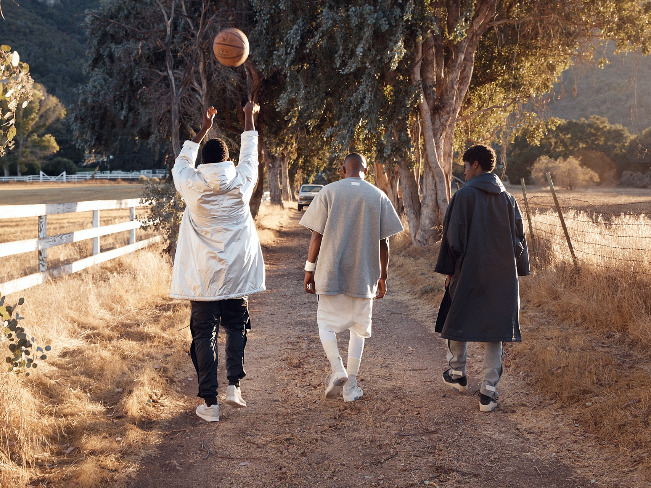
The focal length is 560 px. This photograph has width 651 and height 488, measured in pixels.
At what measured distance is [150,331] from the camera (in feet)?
22.5

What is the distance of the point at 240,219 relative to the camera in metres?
4.68

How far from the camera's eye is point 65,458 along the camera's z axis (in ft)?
12.2

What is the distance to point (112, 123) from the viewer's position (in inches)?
612

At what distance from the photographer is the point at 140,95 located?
46.3 ft

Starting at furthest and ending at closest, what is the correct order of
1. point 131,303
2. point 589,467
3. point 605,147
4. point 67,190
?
1. point 605,147
2. point 67,190
3. point 131,303
4. point 589,467

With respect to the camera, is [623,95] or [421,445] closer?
[421,445]

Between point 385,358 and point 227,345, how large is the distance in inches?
87.7

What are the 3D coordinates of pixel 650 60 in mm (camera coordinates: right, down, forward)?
(38180, -21644, 66065)

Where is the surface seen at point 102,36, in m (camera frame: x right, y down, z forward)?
(-5.80, -5.38, 14.71)

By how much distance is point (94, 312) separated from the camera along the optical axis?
22.8 ft

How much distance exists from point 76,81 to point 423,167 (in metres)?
74.1

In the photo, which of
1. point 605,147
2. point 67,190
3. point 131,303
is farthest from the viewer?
point 605,147

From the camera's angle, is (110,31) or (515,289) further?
(110,31)

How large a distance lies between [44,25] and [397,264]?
74402 millimetres

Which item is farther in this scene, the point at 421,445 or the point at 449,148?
the point at 449,148

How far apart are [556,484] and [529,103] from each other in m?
14.4

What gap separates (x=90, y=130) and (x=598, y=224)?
12.7m

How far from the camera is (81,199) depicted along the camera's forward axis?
115ft

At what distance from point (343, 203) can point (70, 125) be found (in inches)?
524

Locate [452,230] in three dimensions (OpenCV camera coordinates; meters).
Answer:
(1.06, -0.11, 4.69)

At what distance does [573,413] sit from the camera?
4.52 meters

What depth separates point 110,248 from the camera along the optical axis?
525 inches
